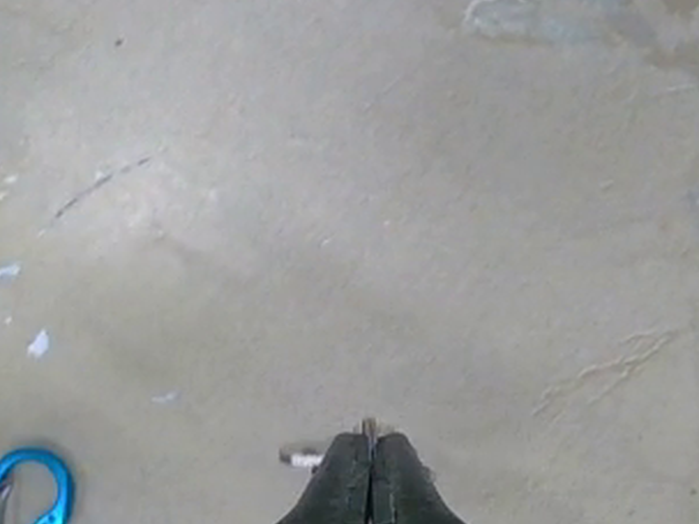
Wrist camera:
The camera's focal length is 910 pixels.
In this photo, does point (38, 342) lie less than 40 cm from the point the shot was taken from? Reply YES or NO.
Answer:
YES
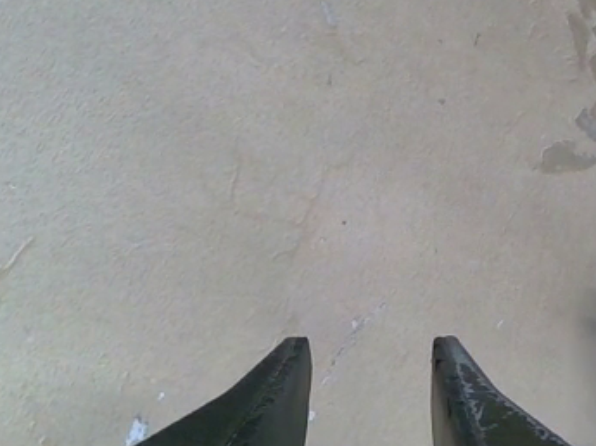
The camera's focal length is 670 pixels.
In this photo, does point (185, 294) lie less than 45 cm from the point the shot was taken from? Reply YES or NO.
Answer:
YES
